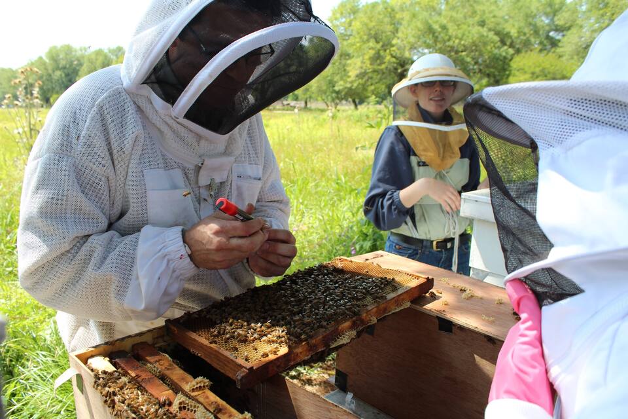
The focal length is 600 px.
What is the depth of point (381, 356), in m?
1.66
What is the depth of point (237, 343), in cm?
123.4
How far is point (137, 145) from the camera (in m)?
1.40
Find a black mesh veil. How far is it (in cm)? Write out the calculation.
Location: (515, 197)
Edge pixels: (480, 93), (551, 303)
Size in the image = sqrt((551 - 480)**2 + (303 - 93)**2) = 222 px
Real size ~ 43.3 cm
Distance = focal length * real size / size in the image = 600 * 43.3 / 222 = 117.0 cm
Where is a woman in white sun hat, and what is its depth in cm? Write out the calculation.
Location: (424, 167)
Edge pixels: (420, 260), (430, 54)
Size in the image = sqrt((430 - 420)**2 + (260 - 54)**2) = 206 px
Real size ~ 85.4 cm
Distance = focal length * real size / size in the image = 600 * 85.4 / 206 = 248.7 cm
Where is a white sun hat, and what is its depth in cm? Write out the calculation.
Location: (432, 74)
Edge pixels: (392, 88), (466, 74)
Size in the image = sqrt((466 - 392)**2 + (88 - 74)**2) = 75 px
Real size ~ 30.9 cm
Distance = focal length * real size / size in the image = 600 * 30.9 / 75 = 247.2 cm
